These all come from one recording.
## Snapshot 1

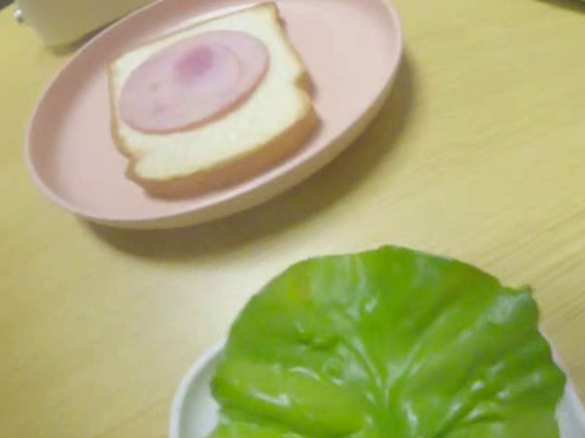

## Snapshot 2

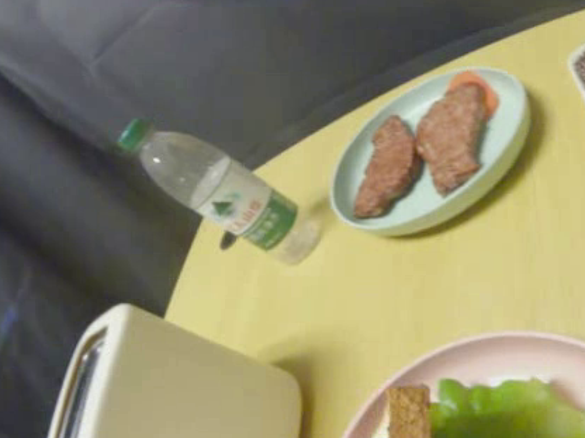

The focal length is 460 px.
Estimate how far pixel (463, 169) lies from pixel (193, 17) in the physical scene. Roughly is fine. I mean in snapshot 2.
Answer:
The distance from pixel (193, 17) to pixel (463, 169) is 50 centimetres.
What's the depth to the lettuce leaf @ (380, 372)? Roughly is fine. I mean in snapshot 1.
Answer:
The lettuce leaf @ (380, 372) has a depth from the camera of 13 centimetres.
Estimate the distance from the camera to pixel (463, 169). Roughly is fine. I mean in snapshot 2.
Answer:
In camera coordinates, pixel (463, 169) has a depth of 33 centimetres.
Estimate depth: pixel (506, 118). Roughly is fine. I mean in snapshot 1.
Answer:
Pixel (506, 118) sits 20 centimetres from the camera.
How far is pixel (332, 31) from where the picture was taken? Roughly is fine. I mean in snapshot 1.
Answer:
The image puts pixel (332, 31) at a depth of 24 centimetres.
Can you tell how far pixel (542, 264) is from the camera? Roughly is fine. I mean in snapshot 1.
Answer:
The image puts pixel (542, 264) at a depth of 16 centimetres.
